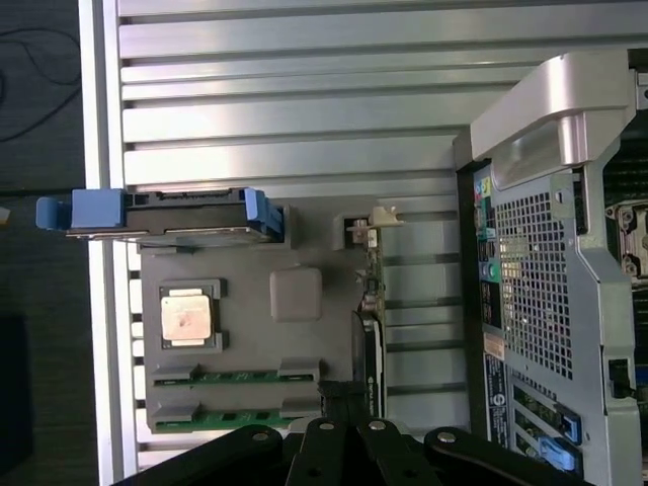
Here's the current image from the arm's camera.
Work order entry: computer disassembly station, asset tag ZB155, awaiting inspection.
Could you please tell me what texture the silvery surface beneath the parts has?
Parallel ridges and grooves

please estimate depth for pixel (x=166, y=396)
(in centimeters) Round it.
36 centimetres

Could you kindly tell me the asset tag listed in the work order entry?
ZB155

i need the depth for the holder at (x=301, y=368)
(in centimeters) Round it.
34 centimetres

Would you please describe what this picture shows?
A gripper is seen from above a grey board holding computer parts on a ridged metal surface, with a silver computer case on the right.

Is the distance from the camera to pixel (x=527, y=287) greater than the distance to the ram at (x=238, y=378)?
no

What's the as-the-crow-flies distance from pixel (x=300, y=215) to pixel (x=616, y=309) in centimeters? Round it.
24 centimetres

